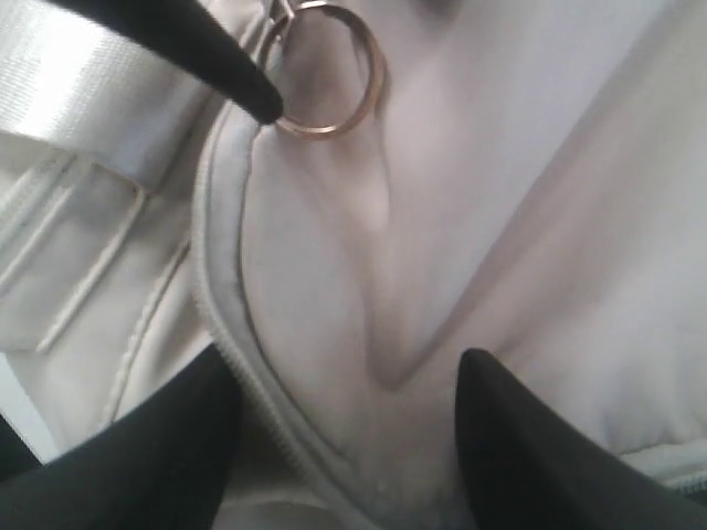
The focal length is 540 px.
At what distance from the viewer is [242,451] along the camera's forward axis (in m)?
0.116

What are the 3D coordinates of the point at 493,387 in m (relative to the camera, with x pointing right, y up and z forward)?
(0.025, -0.026, 0.098)

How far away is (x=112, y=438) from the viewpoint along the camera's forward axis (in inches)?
3.02

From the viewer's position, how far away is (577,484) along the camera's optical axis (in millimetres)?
71

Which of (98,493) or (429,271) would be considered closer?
(98,493)

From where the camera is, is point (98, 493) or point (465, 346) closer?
point (98, 493)

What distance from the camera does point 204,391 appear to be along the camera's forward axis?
0.093 meters

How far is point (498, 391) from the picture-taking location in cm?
9.7

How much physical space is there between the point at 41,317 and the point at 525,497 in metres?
0.103

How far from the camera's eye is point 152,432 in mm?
79

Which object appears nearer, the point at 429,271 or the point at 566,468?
the point at 566,468

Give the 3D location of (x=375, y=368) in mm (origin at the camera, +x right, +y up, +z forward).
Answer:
(5, -26, 114)

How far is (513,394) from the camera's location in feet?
0.314

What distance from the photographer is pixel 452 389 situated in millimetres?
116

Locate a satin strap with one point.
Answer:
(99, 99)

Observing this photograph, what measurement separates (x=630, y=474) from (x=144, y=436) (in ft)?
0.221
